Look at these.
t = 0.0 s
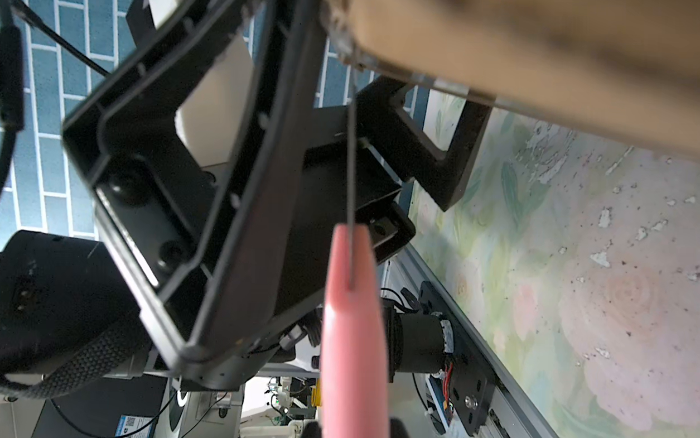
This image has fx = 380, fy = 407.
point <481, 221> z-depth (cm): 40.4
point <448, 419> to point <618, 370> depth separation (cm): 19.6
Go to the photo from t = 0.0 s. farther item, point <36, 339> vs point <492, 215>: point <492, 215>
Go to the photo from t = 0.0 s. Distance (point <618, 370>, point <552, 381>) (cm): 6.0
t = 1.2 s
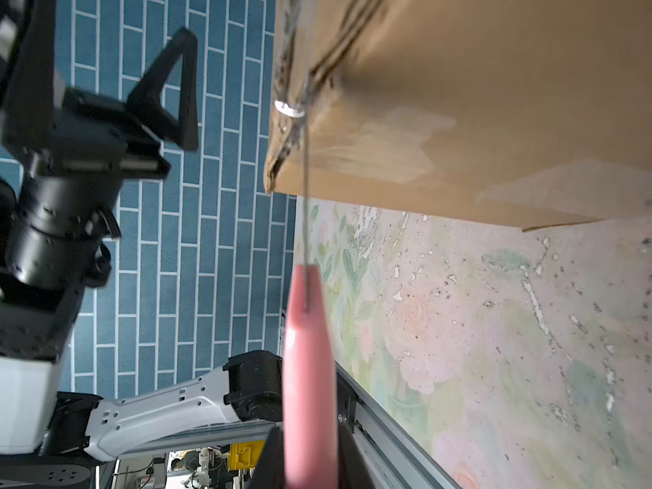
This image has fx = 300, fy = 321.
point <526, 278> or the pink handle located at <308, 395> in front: pink handle located at <308, 395>
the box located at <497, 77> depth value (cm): 6.5
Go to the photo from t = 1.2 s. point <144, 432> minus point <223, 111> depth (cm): -35.0
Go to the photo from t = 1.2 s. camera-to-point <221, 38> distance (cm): 69.6
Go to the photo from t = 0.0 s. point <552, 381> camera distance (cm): 27.7
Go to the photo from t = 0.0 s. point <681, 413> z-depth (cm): 18.7
